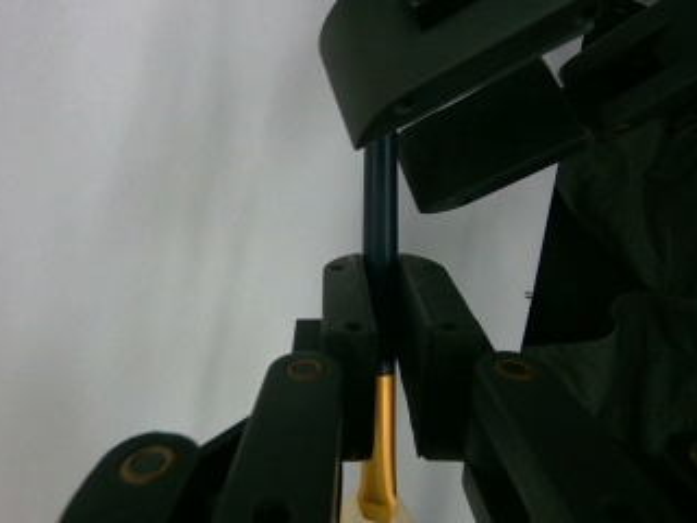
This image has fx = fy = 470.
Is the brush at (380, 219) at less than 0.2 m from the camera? yep
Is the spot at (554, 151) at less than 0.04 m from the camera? nope
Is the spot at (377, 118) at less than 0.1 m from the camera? yep
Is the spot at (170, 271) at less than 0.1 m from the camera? nope
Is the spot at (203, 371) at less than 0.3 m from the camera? yep
